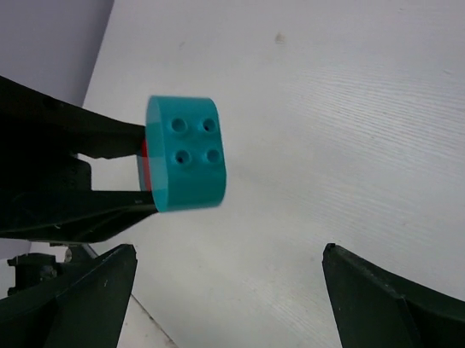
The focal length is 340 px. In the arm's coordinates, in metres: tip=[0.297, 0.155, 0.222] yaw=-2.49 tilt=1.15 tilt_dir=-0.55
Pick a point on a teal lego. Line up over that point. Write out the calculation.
Teal lego: pixel (184, 172)
Spot straight below the gripper: (378, 254)
Error right in the image ≈ -0.023 m
Error up in the image ≈ 0.038 m
Image right, in the arm's axes = (cos(yaw), sin(yaw)) = (cos(-2.49), sin(-2.49)) = (-0.795, -0.606)
Image up, in the arm's axes = (-sin(yaw), cos(yaw)) = (0.606, -0.795)
Move = error right × image right + error up × image up = -0.023 × (-0.795, -0.606) + 0.038 × (0.606, -0.795) = (0.041, -0.016) m
Target = tip + move = (0.297, 0.155) + (0.041, -0.016) = (0.338, 0.139) m
Distance to move = √(0.041² + (-0.016)²) = 0.044 m
Lined up before the move (within 0.02 m)? 0.044 ≥ 0.02, so no
